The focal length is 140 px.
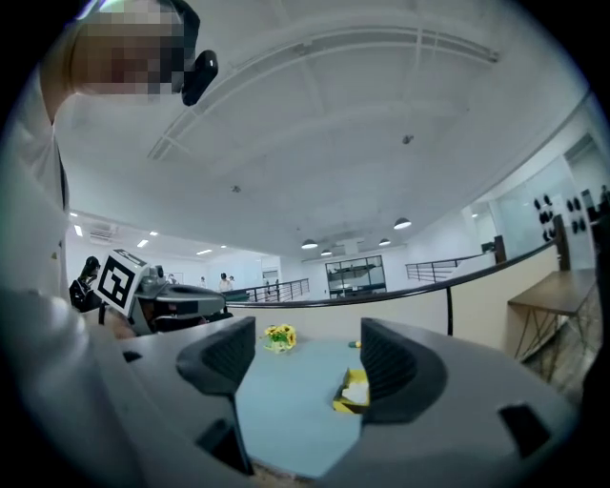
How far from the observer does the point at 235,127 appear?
181.2 cm

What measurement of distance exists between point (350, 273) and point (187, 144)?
7802 millimetres

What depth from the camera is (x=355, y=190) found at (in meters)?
4.004

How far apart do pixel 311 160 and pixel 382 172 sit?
1.963 m

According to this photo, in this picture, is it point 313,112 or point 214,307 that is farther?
point 313,112

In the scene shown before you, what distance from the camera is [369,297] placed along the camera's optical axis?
2.974 ft

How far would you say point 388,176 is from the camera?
344.8cm

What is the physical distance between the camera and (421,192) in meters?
3.860

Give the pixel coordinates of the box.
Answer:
(352,391)

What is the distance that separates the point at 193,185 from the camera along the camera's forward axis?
8.081ft

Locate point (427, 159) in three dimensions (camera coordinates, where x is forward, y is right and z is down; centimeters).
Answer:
(268.4, 308.9, -219.7)

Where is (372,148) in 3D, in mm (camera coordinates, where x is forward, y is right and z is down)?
(2555, 1402, -2074)

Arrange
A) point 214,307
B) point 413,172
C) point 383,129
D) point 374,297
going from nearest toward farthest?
point 214,307 → point 374,297 → point 383,129 → point 413,172

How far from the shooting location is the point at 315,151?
8.515ft

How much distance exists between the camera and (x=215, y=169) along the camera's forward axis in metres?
2.564

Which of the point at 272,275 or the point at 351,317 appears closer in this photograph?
the point at 351,317

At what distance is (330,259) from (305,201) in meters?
4.089

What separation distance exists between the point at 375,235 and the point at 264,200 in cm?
552.2
